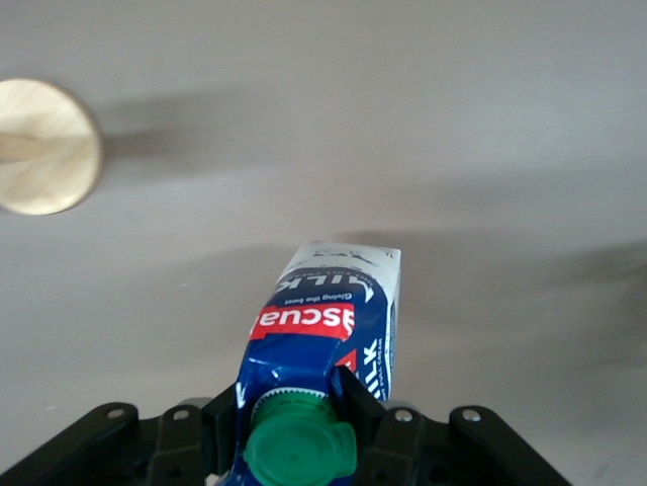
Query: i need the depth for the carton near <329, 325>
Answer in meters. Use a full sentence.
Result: The z-distance from the camera to the carton near <329, 325> is 0.144 m.
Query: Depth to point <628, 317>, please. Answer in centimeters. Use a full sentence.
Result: The distance between the lens and point <628, 317> is 40.6 cm.
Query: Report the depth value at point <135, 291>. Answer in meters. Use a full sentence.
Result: Point <135, 291> has a depth from the camera of 0.401 m.
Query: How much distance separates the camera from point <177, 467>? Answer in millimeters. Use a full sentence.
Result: Point <177, 467> appears at a camera distance of 88 mm.
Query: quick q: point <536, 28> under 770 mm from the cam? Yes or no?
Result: yes
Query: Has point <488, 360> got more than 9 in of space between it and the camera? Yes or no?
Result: yes
